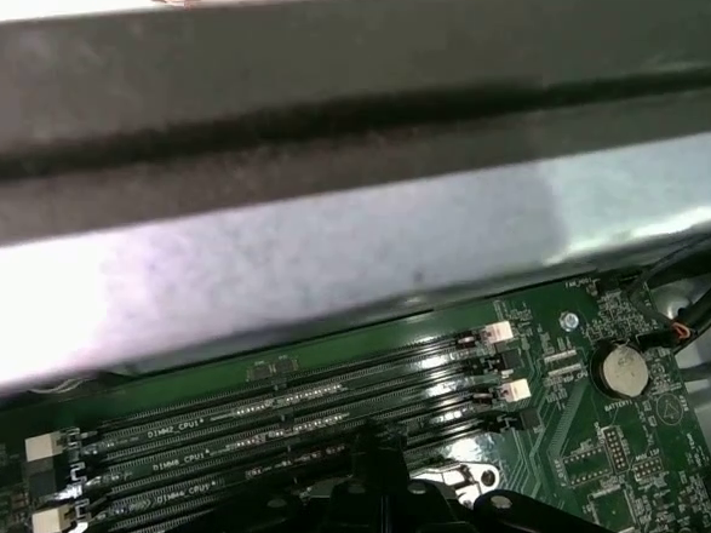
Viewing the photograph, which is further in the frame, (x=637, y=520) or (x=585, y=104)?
(x=637, y=520)

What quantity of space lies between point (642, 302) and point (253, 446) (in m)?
0.17

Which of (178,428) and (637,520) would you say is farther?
(637,520)

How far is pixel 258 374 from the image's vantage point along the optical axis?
0.17 meters

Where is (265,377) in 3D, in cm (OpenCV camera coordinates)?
(-3.1, 3.9, 16.7)

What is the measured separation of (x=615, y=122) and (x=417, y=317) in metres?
0.15

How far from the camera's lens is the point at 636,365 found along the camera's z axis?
19.1 cm

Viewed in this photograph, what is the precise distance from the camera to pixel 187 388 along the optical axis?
0.16 metres

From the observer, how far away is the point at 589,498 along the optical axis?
0.593 ft

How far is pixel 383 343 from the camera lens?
178 mm

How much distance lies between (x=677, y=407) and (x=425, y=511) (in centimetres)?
16.6

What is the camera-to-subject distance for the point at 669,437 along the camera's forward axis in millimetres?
193

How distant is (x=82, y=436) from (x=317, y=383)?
0.08 metres

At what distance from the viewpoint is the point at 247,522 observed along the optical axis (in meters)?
0.08

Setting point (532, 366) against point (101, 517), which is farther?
point (532, 366)

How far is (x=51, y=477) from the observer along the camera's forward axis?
13.4 cm

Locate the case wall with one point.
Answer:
[326,215]

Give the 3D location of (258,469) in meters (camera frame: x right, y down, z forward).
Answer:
(-0.033, 0.068, 0.160)
